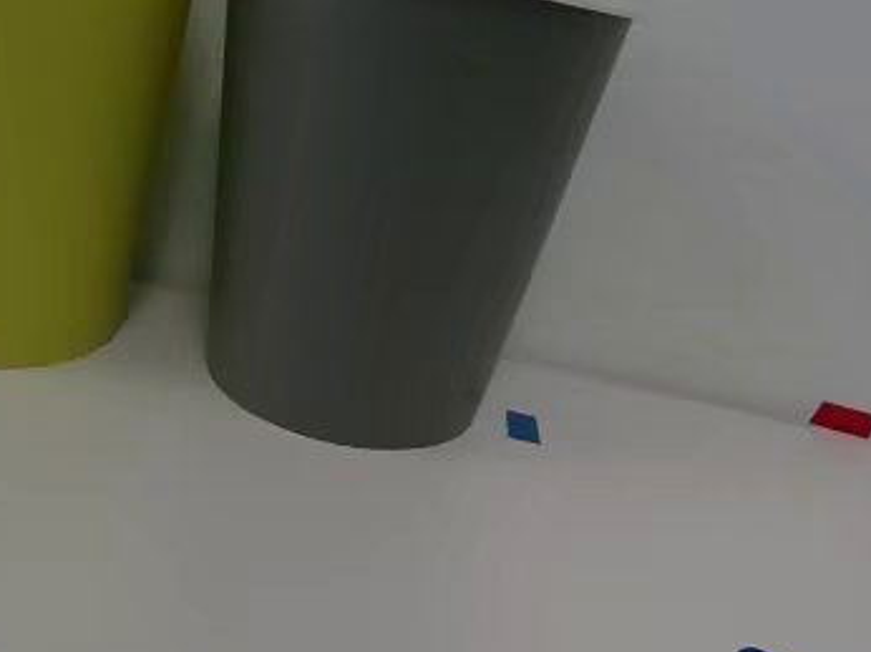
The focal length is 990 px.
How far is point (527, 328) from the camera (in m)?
0.666
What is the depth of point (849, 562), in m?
0.511
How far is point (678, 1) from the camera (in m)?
0.563
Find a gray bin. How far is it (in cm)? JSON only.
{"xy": [383, 185], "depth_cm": 43.8}
